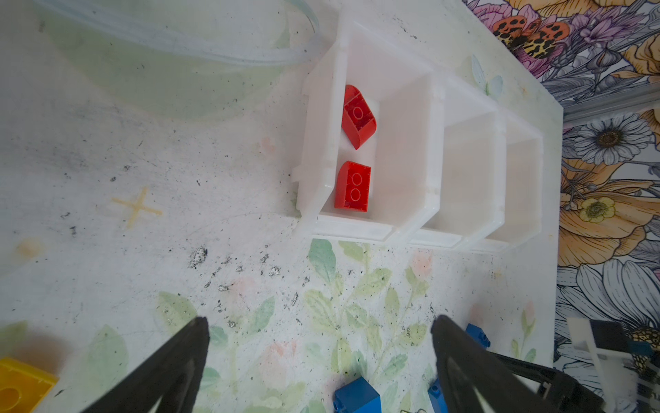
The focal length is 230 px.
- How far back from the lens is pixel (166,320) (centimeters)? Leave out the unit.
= 18.8
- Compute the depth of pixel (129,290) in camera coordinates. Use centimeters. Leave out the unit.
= 17.8
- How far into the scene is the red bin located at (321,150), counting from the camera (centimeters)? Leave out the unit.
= 18.1
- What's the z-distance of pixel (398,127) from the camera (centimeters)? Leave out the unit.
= 26.5
